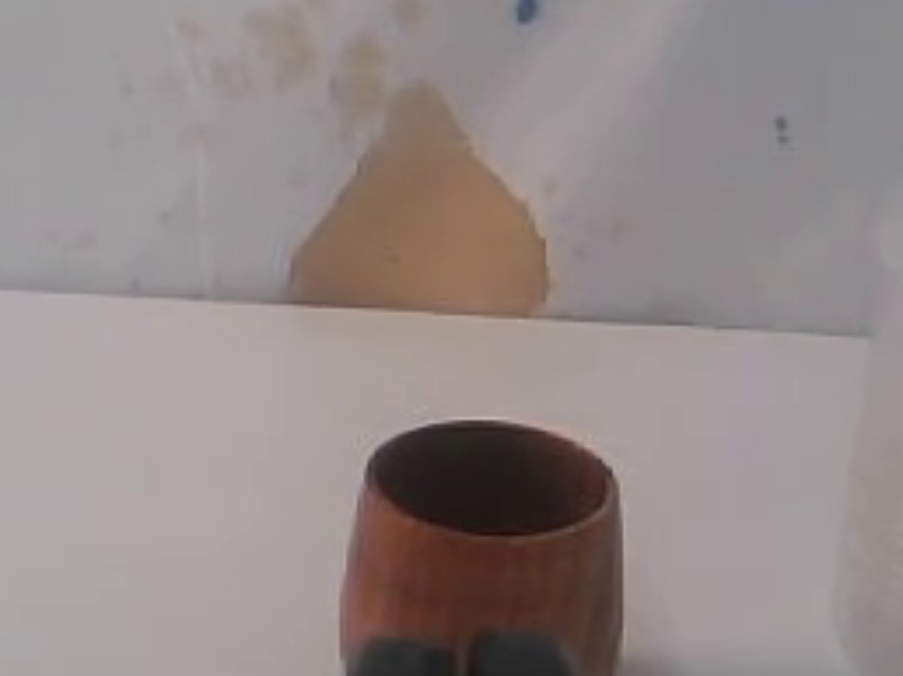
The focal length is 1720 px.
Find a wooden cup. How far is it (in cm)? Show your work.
Location: (498, 492)
Opposite edges: (355, 530), (621, 571)
Size in the image = √((621 − 355)² + (571 − 530)²) = 269 px
Physical size ≈ 6.9 cm
Depth = focal length × physical size ÷ size in the image = 1720 × 6.9 ÷ 269 = 44.1 cm
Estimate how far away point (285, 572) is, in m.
0.547
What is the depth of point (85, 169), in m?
0.739
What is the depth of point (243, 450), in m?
0.628
